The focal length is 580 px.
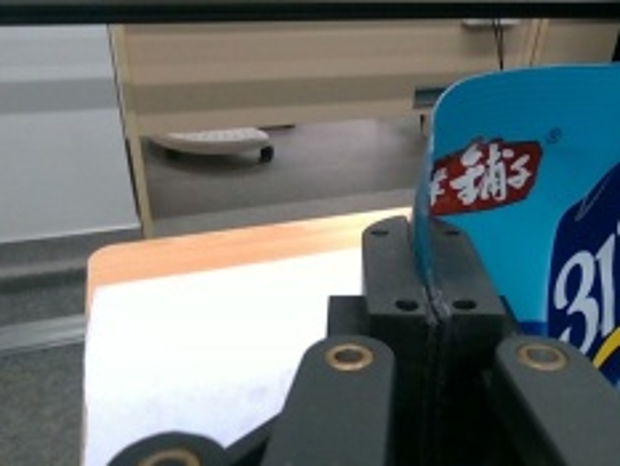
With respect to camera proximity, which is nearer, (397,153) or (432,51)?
(432,51)

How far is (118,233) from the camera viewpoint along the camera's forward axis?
160.9 centimetres

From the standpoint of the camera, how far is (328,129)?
2.451 meters

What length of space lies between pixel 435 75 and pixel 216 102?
641 millimetres

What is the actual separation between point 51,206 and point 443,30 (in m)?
1.155

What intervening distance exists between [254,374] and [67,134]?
120.1 cm

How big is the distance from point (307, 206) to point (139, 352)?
1.476m

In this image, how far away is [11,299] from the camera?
1.460m

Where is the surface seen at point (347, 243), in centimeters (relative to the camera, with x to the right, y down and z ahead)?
(3.9, 1.1, 59.6)

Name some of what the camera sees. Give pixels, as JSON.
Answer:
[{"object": "foil", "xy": [522, 251]}]

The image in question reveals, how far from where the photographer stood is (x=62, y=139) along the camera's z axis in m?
1.436

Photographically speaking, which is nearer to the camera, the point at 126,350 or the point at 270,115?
the point at 126,350

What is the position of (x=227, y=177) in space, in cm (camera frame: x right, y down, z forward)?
(-28.5, -19.6, 205.1)

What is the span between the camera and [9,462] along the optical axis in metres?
1.075

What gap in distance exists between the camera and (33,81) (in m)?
1.349

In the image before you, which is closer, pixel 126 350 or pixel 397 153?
pixel 126 350

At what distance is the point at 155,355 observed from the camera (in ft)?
1.409

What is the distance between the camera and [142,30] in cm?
139.4
